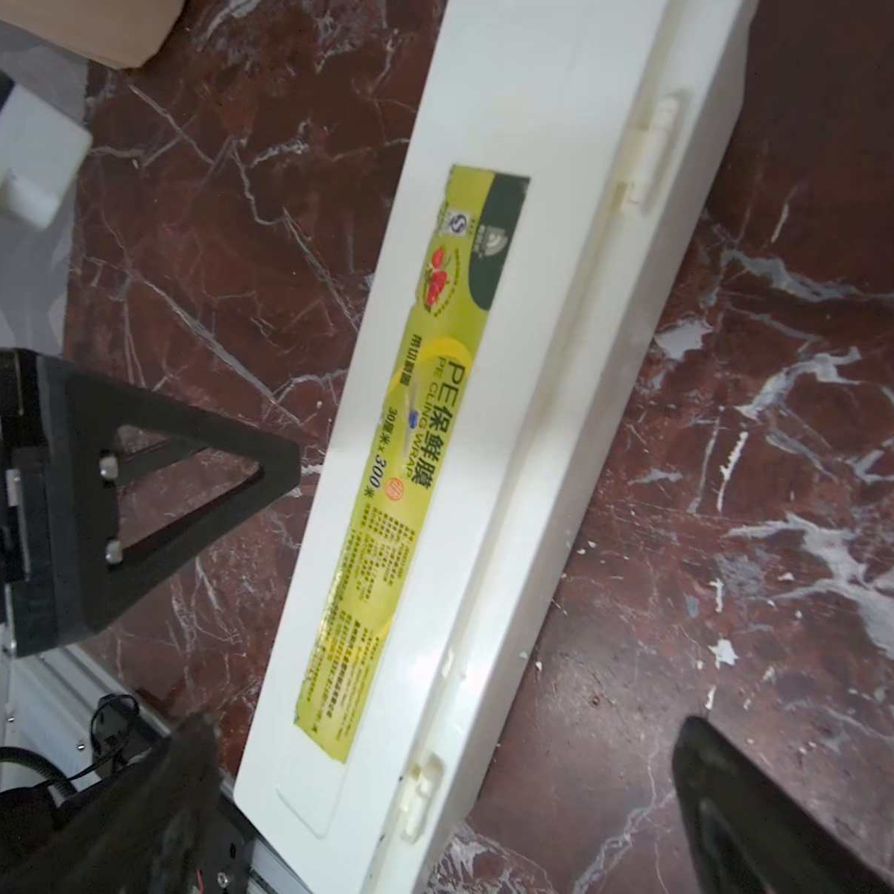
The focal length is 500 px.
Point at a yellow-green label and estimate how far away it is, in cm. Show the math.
Position in the image: (479, 212)
Opposite edges: (319, 746), (491, 171)
Apparent span = √((491 − 319)² + (746 − 171)²) = 600 px
Actual span ≈ 21.0 cm
Depth = focal length × actual span / apparent span = 500 × 21.0 / 600 = 17.5 cm
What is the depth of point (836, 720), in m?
0.192
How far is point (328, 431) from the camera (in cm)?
32.0
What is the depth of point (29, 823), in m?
0.323
